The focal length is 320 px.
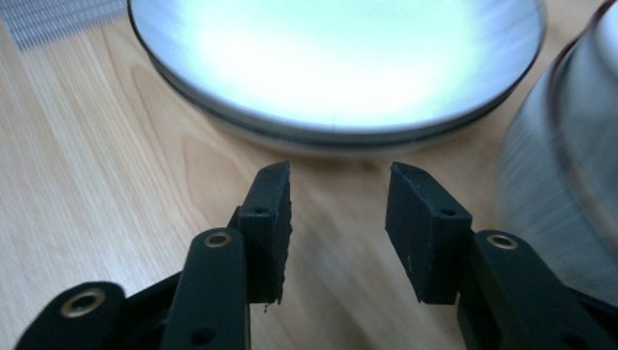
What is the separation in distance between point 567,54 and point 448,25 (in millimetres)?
101

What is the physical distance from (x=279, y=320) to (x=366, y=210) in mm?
53

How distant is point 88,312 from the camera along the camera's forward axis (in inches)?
2.01

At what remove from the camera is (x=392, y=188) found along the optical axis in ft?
0.300

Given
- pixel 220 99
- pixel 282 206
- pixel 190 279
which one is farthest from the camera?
pixel 220 99

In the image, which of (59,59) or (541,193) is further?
(59,59)

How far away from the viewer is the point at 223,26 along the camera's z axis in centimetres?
16.3

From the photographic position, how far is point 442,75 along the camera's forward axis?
5.93 inches

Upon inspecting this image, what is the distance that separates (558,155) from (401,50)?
11.7cm

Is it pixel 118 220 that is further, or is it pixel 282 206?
pixel 118 220

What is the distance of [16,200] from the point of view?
12.6 cm

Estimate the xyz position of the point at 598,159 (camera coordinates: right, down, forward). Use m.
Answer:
(0.054, -0.003, 0.058)

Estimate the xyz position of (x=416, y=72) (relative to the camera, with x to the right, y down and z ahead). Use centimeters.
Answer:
(5.3, -5.0, 15.6)

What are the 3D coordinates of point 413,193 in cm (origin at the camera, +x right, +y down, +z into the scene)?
(2.6, 0.5, 7.9)

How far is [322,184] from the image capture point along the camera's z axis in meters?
0.134

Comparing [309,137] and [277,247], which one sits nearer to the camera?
[277,247]

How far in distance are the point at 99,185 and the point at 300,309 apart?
0.096 meters

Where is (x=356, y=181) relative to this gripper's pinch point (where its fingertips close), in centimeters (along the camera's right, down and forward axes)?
(1.2, -0.4, 2.3)

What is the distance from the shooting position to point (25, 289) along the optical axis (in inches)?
4.28

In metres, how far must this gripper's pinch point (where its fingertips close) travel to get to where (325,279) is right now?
0.031

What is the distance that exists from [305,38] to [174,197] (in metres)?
0.106

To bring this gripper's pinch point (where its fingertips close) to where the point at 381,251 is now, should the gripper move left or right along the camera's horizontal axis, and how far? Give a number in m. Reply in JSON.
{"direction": "right", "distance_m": 0.019}

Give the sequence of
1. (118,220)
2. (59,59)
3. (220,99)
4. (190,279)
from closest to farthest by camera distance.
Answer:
(190,279) → (220,99) → (118,220) → (59,59)

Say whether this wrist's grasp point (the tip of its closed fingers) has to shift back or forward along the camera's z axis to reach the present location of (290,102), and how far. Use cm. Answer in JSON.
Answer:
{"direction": "forward", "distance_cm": 2.9}

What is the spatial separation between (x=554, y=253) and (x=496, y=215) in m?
0.034

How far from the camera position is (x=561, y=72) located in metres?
0.078

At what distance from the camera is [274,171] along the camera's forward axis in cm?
9.9
